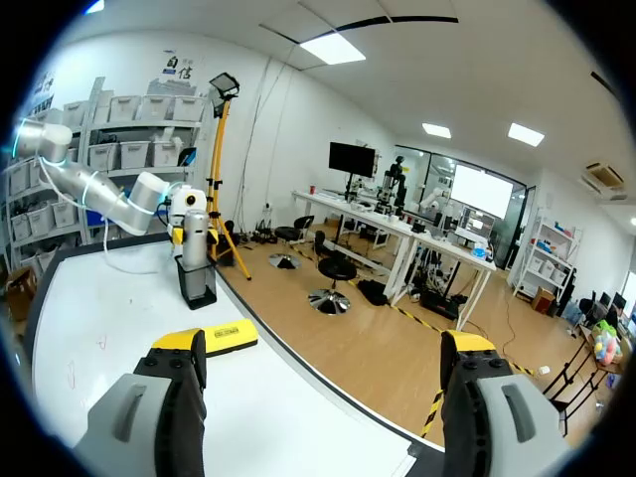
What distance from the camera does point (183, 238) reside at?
13.11 inches

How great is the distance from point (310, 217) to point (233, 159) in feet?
4.243

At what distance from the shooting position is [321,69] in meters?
2.364

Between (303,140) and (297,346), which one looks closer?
(297,346)

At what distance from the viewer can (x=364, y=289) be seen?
2075mm

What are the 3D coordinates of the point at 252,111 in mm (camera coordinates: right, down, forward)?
(-914, -1706, 2222)

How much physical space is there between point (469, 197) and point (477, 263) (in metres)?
0.690

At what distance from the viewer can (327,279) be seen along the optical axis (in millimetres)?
2186

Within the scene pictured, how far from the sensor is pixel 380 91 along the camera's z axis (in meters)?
2.809

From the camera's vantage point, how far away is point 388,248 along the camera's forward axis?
3573mm

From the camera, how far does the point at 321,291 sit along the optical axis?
6.172ft

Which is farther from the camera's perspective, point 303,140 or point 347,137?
point 347,137

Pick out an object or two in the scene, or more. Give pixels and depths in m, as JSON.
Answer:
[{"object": "probe", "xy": [193, 239], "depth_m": 0.338}, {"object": "eraser", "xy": [219, 335], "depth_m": 0.302}]

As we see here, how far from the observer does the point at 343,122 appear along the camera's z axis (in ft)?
11.667

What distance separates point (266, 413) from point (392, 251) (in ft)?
11.506

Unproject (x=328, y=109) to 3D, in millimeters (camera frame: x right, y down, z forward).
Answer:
(89, -2358, 3167)

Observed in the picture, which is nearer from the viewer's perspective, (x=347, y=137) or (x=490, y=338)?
(x=490, y=338)

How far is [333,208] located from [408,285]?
4.004 ft
